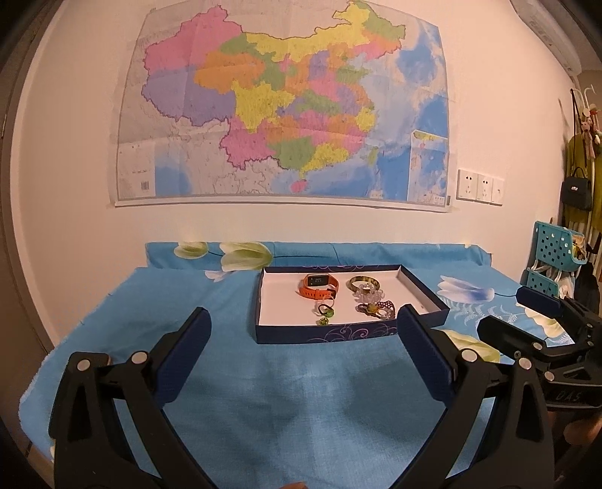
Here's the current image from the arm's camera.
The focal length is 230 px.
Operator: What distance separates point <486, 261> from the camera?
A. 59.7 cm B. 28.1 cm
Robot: A.
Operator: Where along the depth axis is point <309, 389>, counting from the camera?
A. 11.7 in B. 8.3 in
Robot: B.
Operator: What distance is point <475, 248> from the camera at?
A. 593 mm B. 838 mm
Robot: A.
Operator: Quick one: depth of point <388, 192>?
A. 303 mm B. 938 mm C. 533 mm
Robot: C.
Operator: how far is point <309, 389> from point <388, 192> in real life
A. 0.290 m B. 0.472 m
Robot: B.
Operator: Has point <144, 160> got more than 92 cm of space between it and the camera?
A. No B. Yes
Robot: A.
